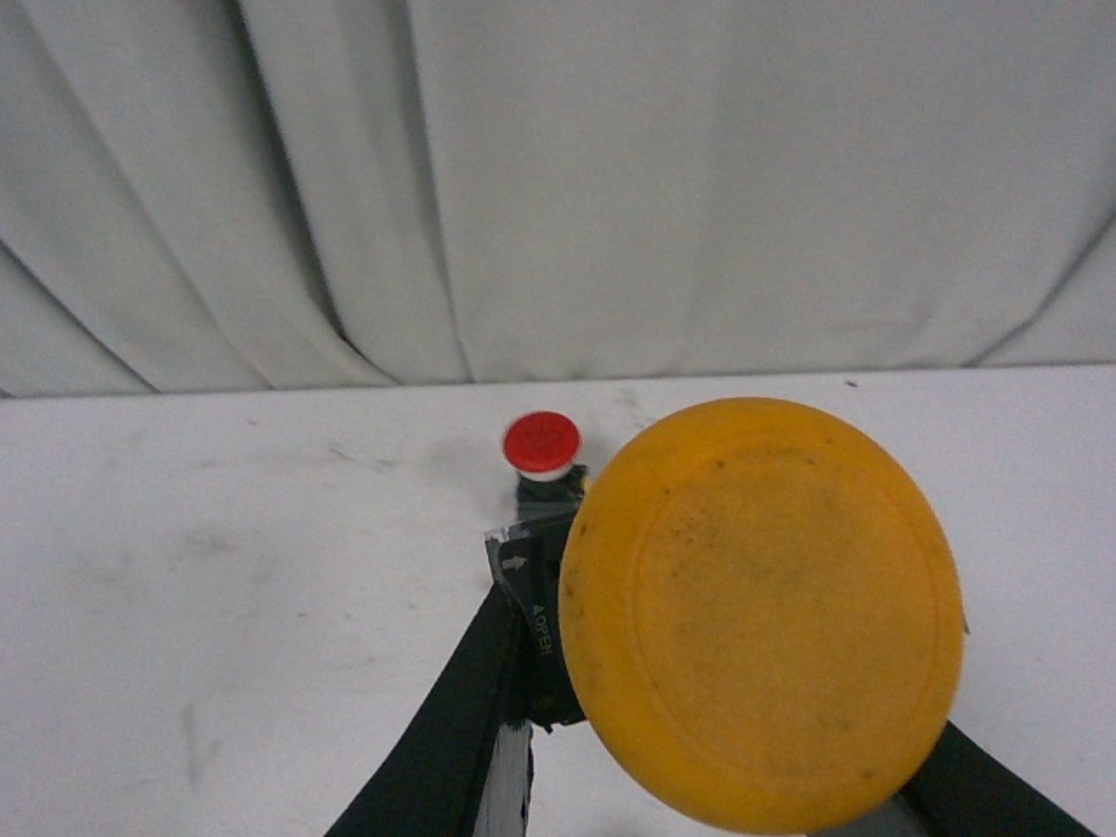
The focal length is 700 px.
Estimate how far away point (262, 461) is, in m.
0.449
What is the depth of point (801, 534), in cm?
6.5
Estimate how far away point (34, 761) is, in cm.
33.1
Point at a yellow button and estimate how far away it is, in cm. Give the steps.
Position in the image: (761, 600)
Opposite edges: (560, 615), (961, 615)
Size in pixels = 961 - 560 = 401 px
True size ≈ 3.8 cm
Distance = focal length · true size / size in pixels = 700 · 3.8 / 401 = 6.6 cm
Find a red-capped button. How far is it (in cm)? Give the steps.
Position in the image: (544, 440)
Opposite edges: (504, 446), (579, 446)
Size in pixels = 579 - 504 = 75 px
True size ≈ 3.7 cm
Distance = focal length · true size / size in pixels = 700 · 3.7 / 75 = 34.5 cm
